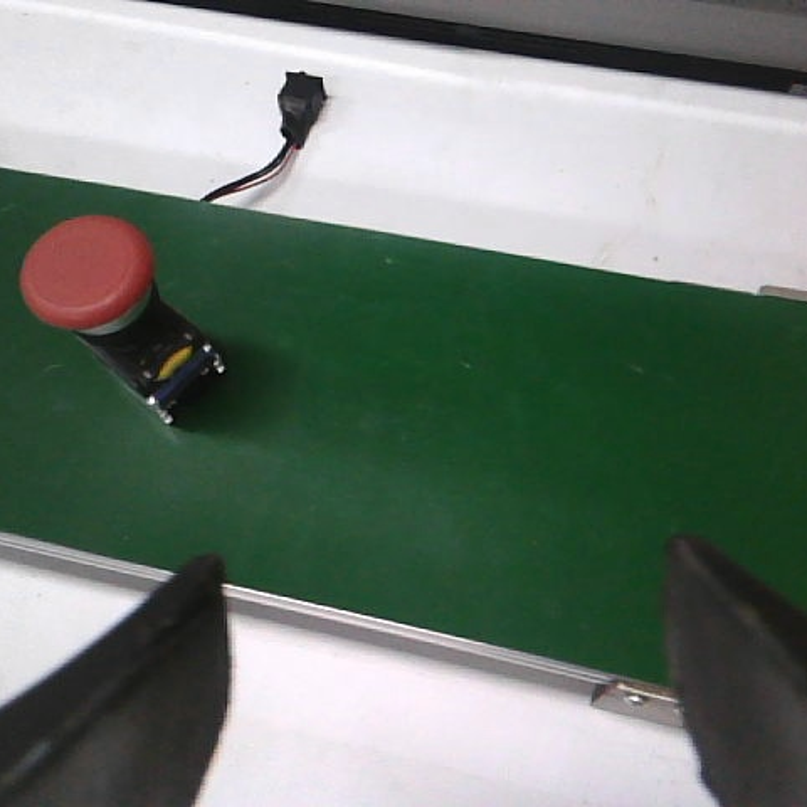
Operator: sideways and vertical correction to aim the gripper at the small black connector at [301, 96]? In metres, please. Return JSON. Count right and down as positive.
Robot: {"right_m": -0.077, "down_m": -0.059}
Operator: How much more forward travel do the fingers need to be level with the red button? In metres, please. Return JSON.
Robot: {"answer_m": 0.127}
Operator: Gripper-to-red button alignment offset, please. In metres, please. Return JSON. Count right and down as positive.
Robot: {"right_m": -0.099, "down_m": -0.020}
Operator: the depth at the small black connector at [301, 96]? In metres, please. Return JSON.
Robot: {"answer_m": 0.438}
